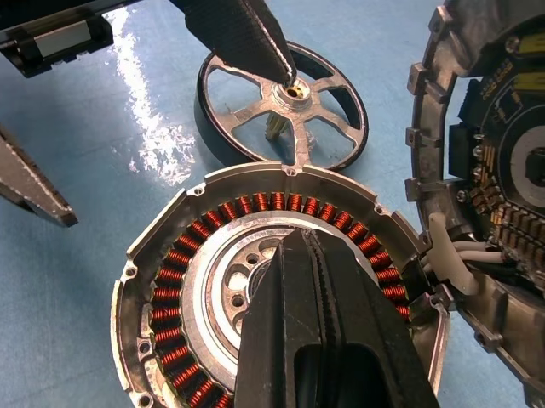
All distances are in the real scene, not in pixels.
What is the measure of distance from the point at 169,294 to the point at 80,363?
0.149 ft

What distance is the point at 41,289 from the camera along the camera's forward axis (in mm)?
129

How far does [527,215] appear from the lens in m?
0.072

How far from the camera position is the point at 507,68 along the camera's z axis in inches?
2.91

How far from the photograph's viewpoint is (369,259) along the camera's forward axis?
4.48 inches

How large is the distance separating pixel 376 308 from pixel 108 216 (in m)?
0.123

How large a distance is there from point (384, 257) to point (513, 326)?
0.043 m

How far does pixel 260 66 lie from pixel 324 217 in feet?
0.187

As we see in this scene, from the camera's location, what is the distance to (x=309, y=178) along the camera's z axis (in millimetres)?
126

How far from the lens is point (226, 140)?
0.460 ft

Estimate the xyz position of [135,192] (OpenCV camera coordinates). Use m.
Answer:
(-0.061, -0.005, 0.157)

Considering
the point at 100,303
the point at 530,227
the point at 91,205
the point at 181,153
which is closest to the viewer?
the point at 530,227

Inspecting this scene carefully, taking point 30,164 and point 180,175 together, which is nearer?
point 30,164

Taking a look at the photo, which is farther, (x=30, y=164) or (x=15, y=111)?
(x=15, y=111)

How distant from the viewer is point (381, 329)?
0.063 m

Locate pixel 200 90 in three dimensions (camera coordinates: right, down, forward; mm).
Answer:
(-29, -50, 149)

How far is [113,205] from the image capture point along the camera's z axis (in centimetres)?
15.2

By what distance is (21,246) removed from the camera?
13.9 cm

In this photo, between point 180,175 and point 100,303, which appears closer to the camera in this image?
point 100,303

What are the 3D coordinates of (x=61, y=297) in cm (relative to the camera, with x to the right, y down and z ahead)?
(-7.8, 3.6, 12.7)

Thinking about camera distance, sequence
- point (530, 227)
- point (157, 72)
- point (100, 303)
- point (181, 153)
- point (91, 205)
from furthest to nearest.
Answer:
point (157, 72), point (181, 153), point (91, 205), point (100, 303), point (530, 227)

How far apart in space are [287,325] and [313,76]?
0.513ft

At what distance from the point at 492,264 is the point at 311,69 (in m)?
0.139
